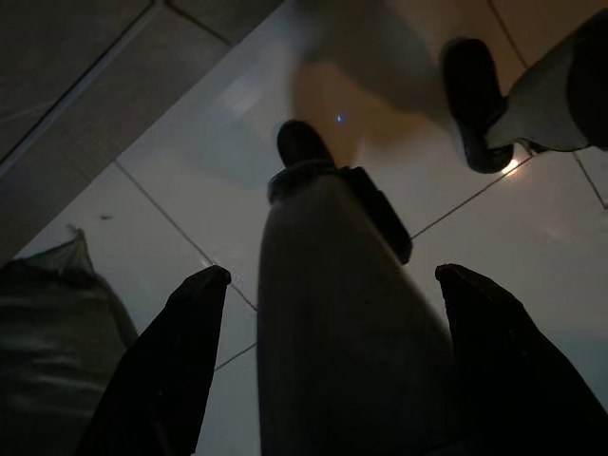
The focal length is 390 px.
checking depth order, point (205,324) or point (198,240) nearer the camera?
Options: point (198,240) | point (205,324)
point (205,324)
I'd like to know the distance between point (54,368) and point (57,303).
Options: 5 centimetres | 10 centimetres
10 centimetres
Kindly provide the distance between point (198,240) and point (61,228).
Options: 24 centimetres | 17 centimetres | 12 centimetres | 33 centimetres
24 centimetres
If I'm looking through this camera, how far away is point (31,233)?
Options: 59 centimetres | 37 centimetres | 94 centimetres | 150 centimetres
59 centimetres
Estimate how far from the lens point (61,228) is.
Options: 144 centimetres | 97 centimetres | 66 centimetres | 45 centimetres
66 centimetres
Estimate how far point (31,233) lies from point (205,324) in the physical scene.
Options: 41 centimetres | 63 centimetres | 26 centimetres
63 centimetres
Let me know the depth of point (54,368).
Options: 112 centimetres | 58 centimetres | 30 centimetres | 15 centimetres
58 centimetres
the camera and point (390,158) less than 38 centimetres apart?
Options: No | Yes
No
